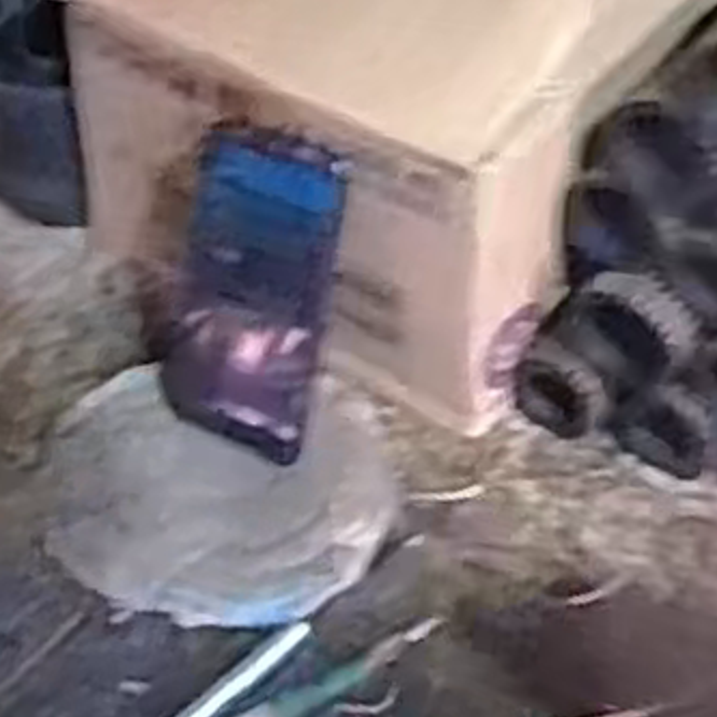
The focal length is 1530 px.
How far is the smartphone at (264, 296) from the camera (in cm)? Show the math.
Opposite edges: (284, 134), (225, 438)
Real size across the line of sight ≈ 15.2 cm
Size in pixels = √((284 - 225)² + (438 - 134)²) = 310 px
Distance from the camera = focal length · real size / size in pixels = 1530 · 15.2 / 310 = 75.0 cm
